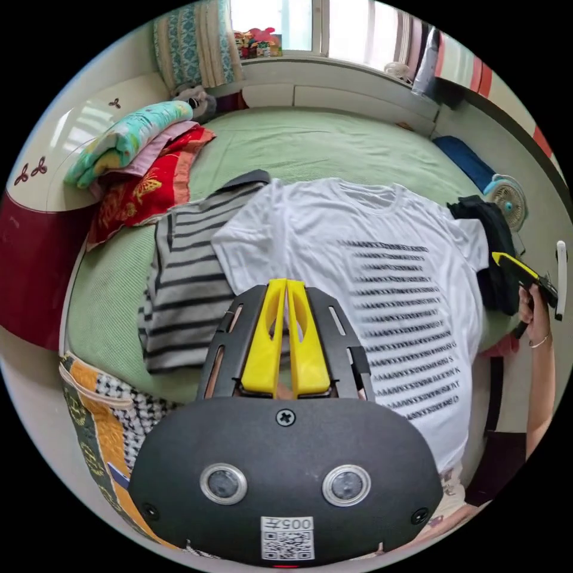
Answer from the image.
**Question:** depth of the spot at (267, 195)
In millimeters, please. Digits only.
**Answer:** 335

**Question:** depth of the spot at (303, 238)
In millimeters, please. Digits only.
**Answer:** 362

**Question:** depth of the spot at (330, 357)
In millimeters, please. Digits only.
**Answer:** 73

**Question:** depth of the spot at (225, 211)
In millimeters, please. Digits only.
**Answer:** 335

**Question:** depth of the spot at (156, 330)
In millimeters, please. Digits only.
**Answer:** 234

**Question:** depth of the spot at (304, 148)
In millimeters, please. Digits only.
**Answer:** 533

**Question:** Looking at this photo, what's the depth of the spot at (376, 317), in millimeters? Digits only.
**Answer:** 320

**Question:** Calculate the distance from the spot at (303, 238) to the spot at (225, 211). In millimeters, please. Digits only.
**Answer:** 186

